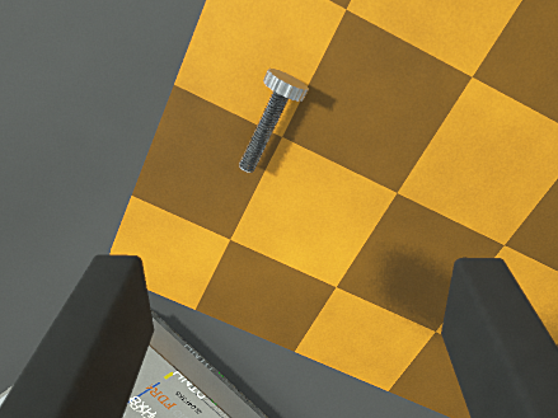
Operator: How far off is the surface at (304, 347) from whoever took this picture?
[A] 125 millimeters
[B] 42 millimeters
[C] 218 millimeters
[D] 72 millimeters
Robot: [C]
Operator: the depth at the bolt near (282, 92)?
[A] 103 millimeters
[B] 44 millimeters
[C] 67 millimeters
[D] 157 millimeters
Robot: [D]
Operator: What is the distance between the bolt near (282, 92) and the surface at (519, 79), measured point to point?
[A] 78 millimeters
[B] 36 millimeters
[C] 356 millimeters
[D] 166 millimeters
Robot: [A]
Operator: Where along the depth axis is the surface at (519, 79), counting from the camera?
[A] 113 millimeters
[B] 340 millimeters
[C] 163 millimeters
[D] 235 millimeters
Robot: [C]
